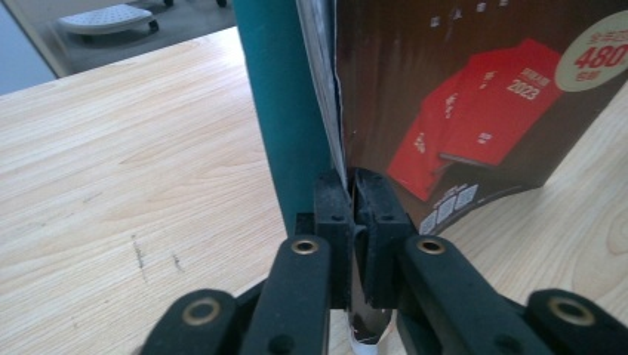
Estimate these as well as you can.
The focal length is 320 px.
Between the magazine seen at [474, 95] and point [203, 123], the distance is 24.0 centimetres.
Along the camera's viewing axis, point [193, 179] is 26.3 centimetres out.
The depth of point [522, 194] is 24.9 centimetres.
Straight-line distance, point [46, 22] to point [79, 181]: 126.2 centimetres.
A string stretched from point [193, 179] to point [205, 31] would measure 165.8 centimetres.
